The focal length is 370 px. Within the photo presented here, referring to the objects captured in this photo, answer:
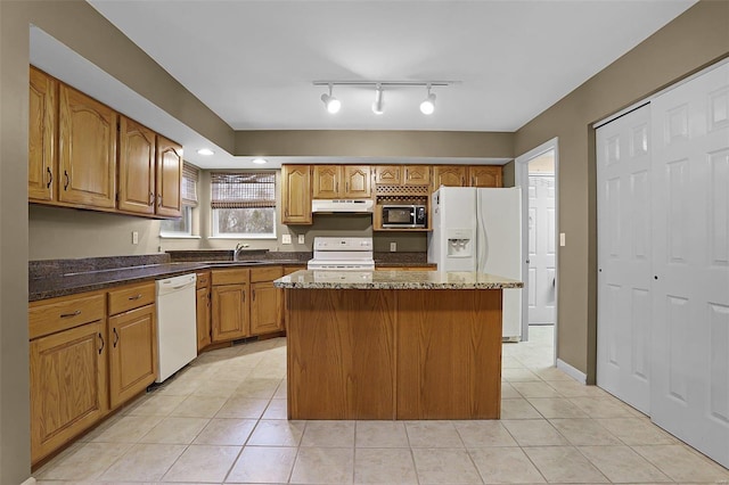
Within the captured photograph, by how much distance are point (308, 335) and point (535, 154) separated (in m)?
3.06

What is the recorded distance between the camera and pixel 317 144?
173 inches

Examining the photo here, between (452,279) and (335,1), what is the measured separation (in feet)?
5.74

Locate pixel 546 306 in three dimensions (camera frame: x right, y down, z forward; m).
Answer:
(2.48, 0.88, 5.07)

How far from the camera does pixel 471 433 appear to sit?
2219mm

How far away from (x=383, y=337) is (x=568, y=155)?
2313 mm

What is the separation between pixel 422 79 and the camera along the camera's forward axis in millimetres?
2998

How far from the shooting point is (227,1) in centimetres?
206

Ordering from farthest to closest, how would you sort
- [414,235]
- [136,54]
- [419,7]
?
1. [414,235]
2. [136,54]
3. [419,7]

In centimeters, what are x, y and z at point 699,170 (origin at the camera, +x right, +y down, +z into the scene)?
(184, -40, 205)

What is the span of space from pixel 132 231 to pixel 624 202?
4.17 m

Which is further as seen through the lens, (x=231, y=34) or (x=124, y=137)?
(x=124, y=137)

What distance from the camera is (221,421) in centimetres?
237

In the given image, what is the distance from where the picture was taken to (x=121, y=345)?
239cm

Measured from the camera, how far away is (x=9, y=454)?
159 cm

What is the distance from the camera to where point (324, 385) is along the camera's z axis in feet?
7.85

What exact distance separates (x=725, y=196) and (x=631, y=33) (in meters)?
1.16

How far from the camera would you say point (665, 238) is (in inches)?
89.6

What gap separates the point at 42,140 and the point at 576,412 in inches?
145

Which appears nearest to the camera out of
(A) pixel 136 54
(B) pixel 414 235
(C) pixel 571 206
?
(A) pixel 136 54

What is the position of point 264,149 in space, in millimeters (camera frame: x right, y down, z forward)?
(-1182, -1101, 4414)

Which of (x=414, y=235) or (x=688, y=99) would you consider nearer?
(x=688, y=99)

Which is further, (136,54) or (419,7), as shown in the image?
(136,54)
